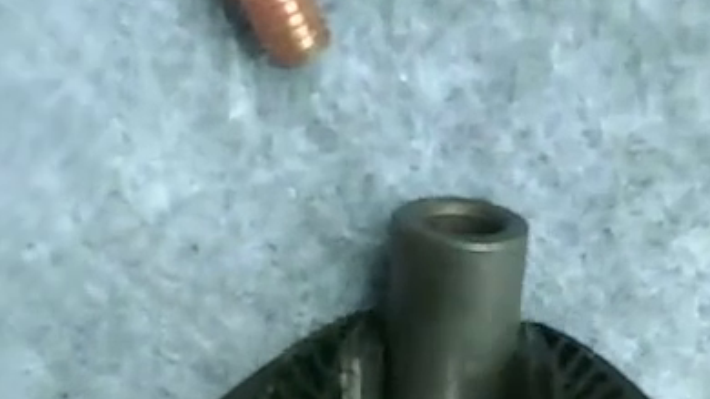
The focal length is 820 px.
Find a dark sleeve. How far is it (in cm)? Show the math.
Pixel: (452, 321)
Edge pixels: (379, 332), (515, 344)
Size in the image = √((515 − 379)² + (344 − 332)²) = 137 px
Physical size ≈ 1.8 cm
Depth = focal length × physical size / size in the image = 820 × 1.8 / 137 = 10.8 cm
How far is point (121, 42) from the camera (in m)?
0.104
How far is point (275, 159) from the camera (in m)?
0.109
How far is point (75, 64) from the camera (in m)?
0.105
